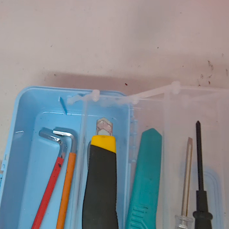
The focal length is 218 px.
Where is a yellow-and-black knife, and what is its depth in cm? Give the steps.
Position in the image: (100, 185)
Opposite edges: (82, 210), (116, 210)
Apparent span = 116 - 82 = 34 px
True span ≈ 3.6 cm
Distance = focal length · true span / apparent span = 218 · 3.6 / 34 = 23.1 cm
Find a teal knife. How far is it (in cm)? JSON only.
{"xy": [144, 182], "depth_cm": 23.7}
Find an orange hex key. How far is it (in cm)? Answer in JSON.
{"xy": [63, 200], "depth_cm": 31.3}
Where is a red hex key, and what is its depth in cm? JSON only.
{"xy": [44, 203], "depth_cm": 31.5}
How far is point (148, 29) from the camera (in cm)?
39.2
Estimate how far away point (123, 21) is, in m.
0.402
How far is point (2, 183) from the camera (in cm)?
26.4
